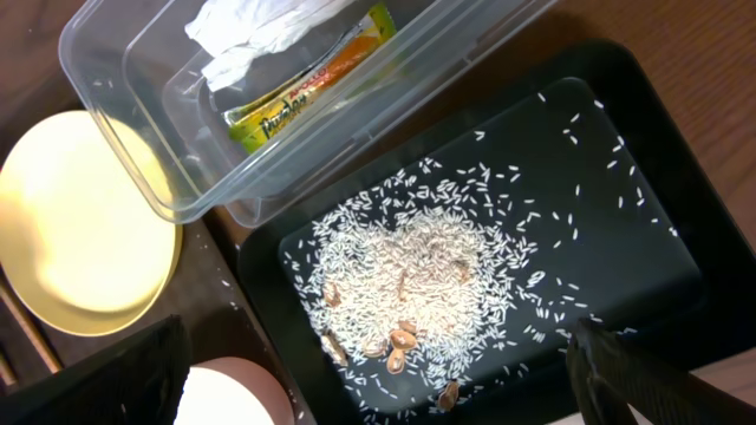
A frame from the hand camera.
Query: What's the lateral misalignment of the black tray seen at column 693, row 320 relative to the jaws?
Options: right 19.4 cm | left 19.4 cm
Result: right 19.4 cm
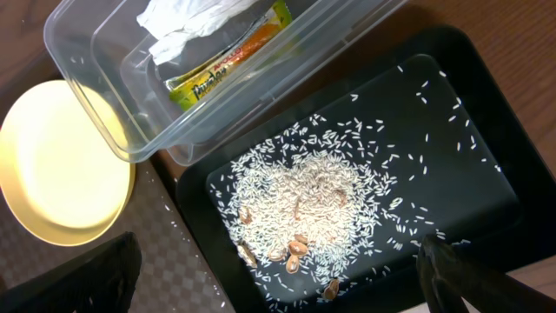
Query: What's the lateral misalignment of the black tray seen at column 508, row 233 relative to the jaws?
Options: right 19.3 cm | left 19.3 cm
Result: right 19.3 cm
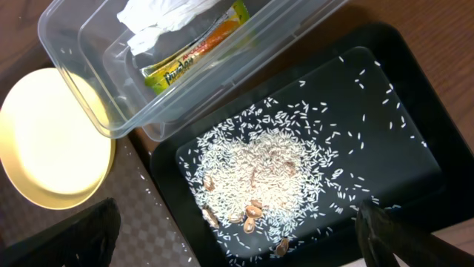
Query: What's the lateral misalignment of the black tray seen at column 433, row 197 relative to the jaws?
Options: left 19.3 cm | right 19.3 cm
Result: right 19.3 cm
